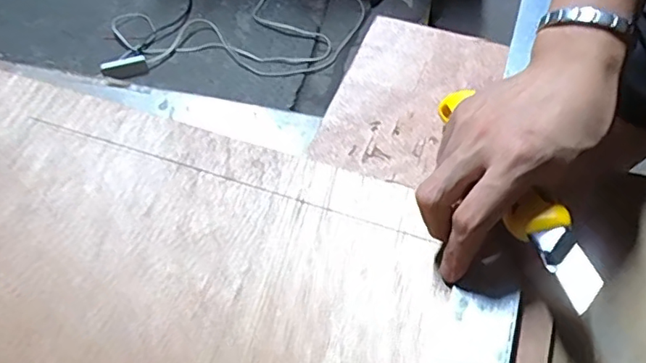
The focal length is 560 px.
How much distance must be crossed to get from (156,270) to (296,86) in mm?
1141

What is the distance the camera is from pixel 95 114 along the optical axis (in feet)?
1.331

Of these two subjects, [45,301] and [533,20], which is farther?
[533,20]

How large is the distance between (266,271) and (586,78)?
0.715 feet

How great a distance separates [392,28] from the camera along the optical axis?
1.502 ft

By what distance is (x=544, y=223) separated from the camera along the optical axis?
29.9 centimetres

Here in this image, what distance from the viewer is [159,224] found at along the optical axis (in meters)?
0.358

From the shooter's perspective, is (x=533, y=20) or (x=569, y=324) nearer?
(x=569, y=324)

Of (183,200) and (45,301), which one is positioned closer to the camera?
(45,301)

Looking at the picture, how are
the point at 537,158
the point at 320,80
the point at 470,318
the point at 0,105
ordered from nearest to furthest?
the point at 537,158
the point at 470,318
the point at 0,105
the point at 320,80

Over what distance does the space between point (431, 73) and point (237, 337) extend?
24.2 cm

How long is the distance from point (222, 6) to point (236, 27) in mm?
107

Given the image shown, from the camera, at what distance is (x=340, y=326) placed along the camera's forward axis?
319 millimetres

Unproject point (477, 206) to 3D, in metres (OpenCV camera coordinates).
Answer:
(0.082, 0.013, 0.293)

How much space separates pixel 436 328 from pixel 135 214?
197 millimetres

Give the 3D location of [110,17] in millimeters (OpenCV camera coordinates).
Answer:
(-603, -468, 1581)

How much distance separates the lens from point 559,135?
29.1 centimetres

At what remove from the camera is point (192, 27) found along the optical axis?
1.562 meters

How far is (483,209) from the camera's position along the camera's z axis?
11.46 inches

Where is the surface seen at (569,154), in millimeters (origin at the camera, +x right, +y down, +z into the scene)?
(131, -14, 289)

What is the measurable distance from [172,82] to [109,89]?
41.18 inches

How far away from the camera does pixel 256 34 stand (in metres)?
1.558

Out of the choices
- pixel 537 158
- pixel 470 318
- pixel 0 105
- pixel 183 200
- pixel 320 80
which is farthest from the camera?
pixel 320 80
